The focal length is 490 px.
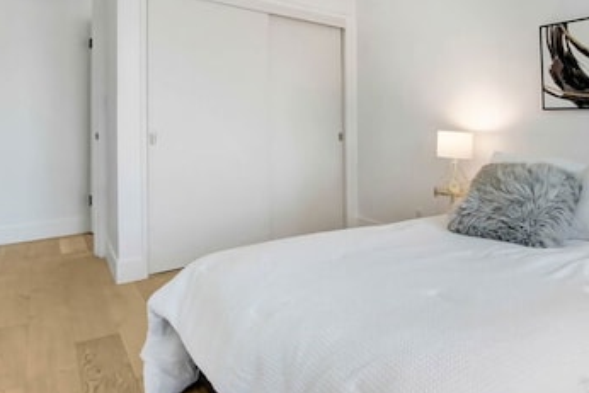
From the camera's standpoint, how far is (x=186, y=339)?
1677 mm

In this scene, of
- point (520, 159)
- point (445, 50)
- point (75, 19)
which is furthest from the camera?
point (75, 19)

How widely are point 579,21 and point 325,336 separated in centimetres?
217

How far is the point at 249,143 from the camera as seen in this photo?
3.79 metres

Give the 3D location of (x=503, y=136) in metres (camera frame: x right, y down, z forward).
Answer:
(1.28, -0.37, 2.81)

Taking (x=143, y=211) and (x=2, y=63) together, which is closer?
(x=143, y=211)

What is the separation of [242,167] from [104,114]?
3.47 feet

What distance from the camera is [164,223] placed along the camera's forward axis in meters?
3.50

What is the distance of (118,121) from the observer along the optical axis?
3258 mm

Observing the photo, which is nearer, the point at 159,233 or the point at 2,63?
the point at 159,233

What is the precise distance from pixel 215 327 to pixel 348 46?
3.14m

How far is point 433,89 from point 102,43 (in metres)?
2.40

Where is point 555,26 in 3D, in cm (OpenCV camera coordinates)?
(141, -92, 241)

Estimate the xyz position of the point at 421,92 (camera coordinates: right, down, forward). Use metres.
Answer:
(0.95, -0.77, 3.49)

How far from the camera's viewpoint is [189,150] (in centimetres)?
355

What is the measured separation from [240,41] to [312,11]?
660mm

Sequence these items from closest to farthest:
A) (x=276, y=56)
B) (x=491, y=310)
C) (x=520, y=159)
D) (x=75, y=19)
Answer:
(x=491, y=310)
(x=520, y=159)
(x=276, y=56)
(x=75, y=19)

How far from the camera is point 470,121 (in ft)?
10.0

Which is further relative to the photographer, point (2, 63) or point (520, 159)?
point (2, 63)

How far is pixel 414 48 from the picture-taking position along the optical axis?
351cm

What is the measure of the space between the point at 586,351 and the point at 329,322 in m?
0.57

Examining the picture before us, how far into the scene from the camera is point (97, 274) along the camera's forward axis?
354 cm

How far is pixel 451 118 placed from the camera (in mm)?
3219
